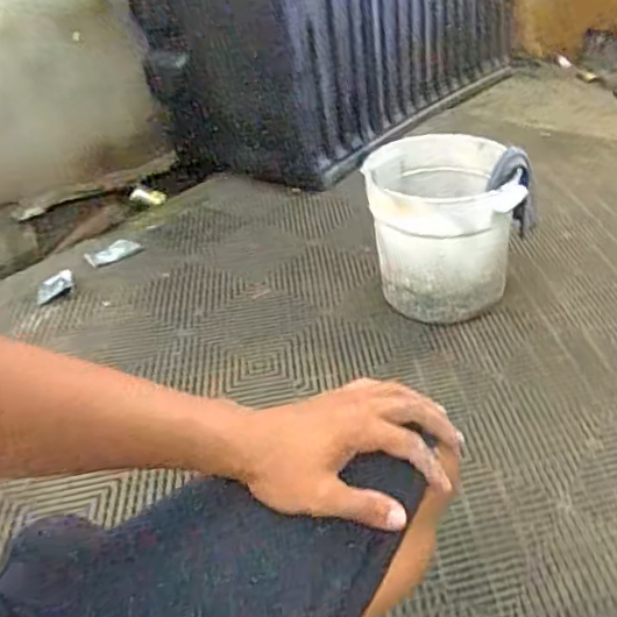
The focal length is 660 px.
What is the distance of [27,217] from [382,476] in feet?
5.472

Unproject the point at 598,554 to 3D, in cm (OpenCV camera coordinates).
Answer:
(40.1, 33.9, 90.8)

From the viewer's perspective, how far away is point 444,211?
1185 millimetres

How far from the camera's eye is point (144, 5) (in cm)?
168.9

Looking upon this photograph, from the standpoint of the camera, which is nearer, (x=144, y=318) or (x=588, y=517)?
(x=588, y=517)

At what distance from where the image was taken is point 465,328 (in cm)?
132.5

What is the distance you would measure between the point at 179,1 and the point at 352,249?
0.767m

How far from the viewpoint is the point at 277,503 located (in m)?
0.529

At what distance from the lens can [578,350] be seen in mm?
1244

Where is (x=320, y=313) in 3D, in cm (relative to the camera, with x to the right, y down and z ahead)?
(3.3, 0.7, 144.5)

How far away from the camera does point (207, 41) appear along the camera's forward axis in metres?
1.770

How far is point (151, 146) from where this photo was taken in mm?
1981

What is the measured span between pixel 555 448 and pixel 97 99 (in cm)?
149.7

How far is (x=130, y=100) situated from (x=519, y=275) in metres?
1.174

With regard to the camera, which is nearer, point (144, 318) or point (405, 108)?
point (144, 318)

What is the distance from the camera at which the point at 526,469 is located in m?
1.033

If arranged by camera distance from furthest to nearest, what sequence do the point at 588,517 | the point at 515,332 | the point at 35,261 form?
1. the point at 35,261
2. the point at 515,332
3. the point at 588,517

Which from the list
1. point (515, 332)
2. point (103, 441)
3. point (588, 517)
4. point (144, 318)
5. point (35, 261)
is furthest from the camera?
point (35, 261)

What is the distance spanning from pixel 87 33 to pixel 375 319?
1.065 metres

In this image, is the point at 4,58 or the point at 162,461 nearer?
the point at 162,461

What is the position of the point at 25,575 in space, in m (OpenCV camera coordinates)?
(-0.189, 0.181, 0.546)

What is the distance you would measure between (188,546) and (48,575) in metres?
0.092

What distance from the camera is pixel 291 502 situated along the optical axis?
0.528 meters
